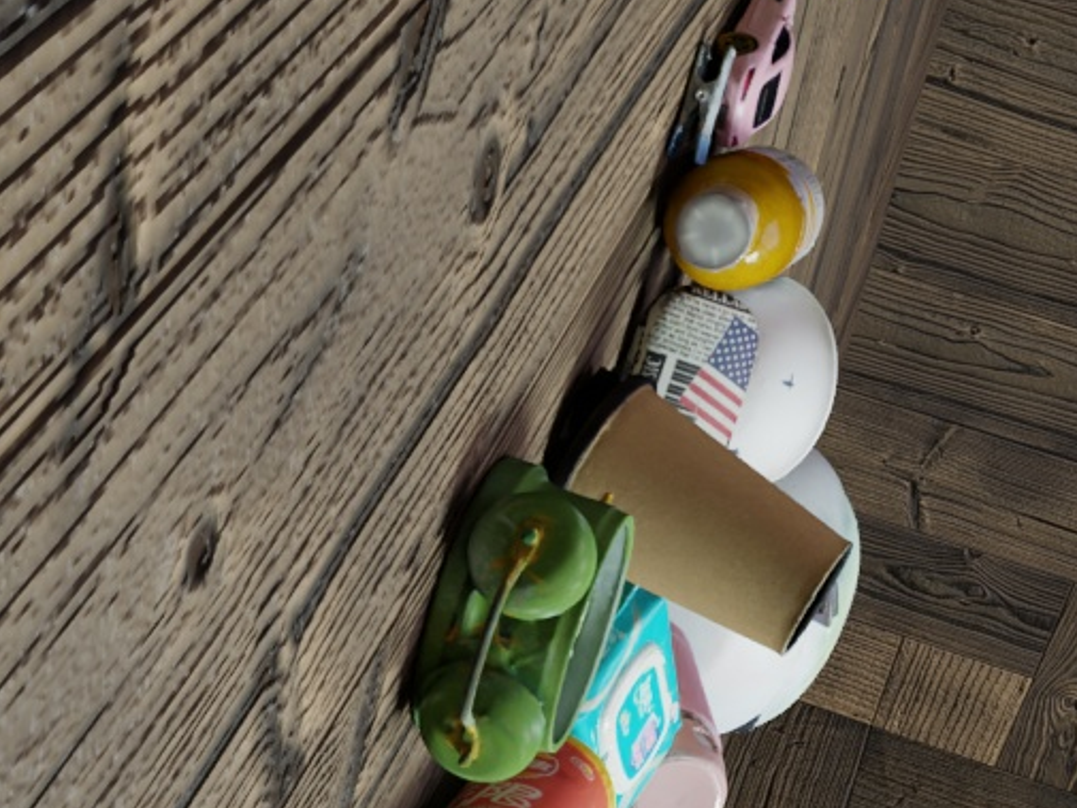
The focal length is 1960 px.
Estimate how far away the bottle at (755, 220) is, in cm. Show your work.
Edge pixels: (664, 219), (825, 219)
Actual size across the view ≈ 8.2 cm
Apparent size = 825 − 664 = 161 px
Depth = focal length × actual size / apparent size = 1960 × 8.2 / 161 = 99.8 cm
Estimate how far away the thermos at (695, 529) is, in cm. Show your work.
Edge pixels: (559, 414), (813, 615)
Actual size across the view ≈ 14.8 cm
Apparent size = √((813 − 559)² + (615 − 414)²) = 324 px
Depth = focal length × actual size / apparent size = 1960 × 14.8 / 324 = 89.5 cm
